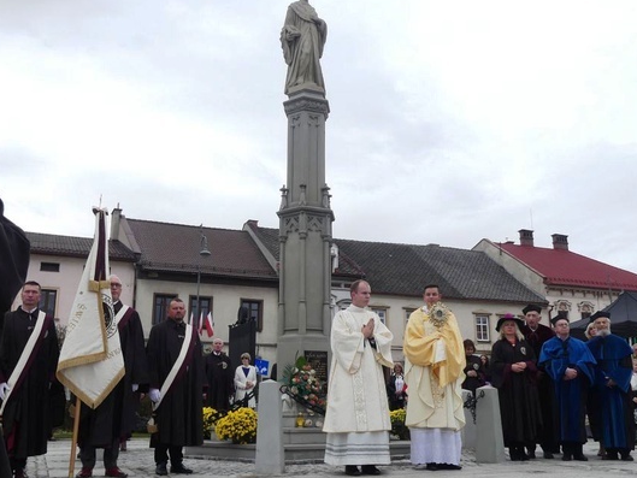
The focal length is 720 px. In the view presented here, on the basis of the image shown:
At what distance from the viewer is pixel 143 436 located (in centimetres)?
2231

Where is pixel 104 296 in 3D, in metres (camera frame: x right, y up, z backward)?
(-2.53, -0.68, -8.43)

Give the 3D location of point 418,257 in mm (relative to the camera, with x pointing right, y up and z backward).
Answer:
(6829, -1234, -49282)

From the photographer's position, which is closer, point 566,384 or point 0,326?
point 0,326

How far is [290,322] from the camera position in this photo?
12456 millimetres

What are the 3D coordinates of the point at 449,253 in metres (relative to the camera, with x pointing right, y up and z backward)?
(9.31, -1.02, -51.18)

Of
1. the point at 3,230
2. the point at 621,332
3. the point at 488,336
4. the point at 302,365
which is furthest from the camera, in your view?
the point at 488,336

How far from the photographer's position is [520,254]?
5040 centimetres

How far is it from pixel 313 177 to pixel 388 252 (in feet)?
118

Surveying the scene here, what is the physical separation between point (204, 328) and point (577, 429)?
2185 centimetres

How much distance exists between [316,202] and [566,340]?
484cm

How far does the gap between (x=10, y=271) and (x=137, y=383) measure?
20.6ft

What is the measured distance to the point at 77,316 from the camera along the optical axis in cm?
830

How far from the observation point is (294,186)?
43.3 ft

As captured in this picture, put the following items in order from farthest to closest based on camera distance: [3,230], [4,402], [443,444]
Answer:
1. [443,444]
2. [4,402]
3. [3,230]

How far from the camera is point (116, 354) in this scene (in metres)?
8.33

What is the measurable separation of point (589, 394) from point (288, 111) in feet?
23.8

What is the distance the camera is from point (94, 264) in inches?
333

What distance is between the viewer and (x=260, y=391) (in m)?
8.62

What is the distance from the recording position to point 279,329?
12.6 meters

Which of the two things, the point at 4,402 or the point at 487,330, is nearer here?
the point at 4,402

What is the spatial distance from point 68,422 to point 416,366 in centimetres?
1665
